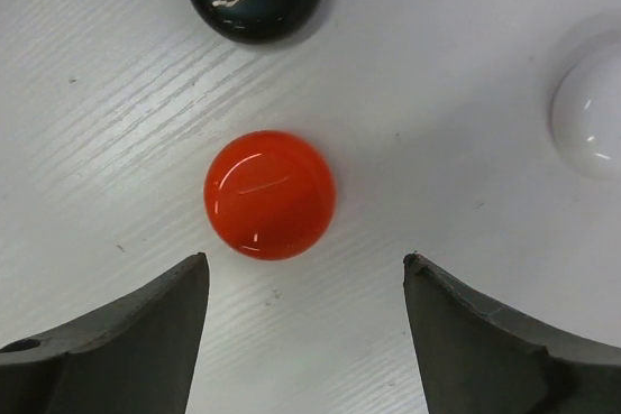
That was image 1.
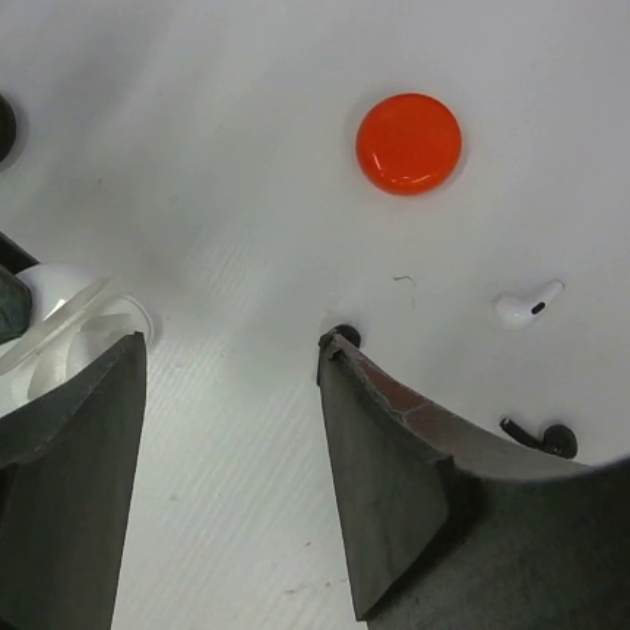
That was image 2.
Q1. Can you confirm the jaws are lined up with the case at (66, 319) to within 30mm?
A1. no

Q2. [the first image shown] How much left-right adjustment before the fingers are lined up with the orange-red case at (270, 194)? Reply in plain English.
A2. In the left-right direction, the orange-red case at (270, 194) is displaced from the claw by 13mm to the left.

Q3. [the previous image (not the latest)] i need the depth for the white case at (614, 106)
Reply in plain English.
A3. The white case at (614, 106) lies at roughly 149mm from the camera.

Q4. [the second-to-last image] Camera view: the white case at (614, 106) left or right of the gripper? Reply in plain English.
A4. With the gripper as reference, the white case at (614, 106) sits to the right.

